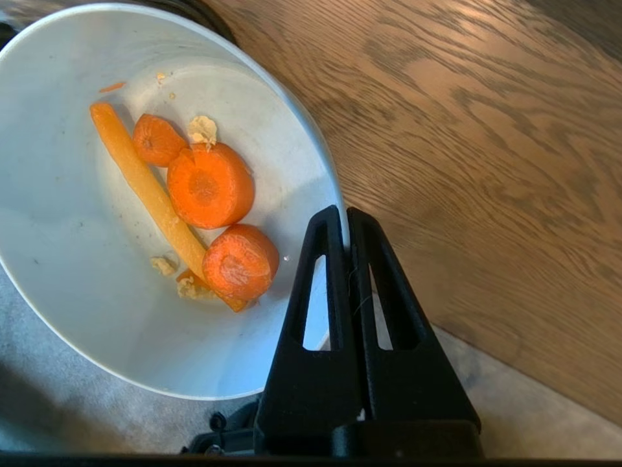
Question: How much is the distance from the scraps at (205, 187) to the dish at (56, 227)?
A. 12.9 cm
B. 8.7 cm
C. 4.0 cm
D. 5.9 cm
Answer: D

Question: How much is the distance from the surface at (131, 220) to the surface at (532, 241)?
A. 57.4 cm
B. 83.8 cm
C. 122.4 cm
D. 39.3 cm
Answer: A

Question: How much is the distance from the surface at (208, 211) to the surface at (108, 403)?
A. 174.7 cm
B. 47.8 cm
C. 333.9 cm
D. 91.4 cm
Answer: D

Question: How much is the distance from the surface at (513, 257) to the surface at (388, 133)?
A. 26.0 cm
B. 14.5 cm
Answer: A

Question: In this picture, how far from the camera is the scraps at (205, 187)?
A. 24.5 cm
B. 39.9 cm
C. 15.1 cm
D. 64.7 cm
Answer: C

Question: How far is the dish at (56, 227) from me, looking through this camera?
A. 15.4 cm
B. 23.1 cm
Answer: A

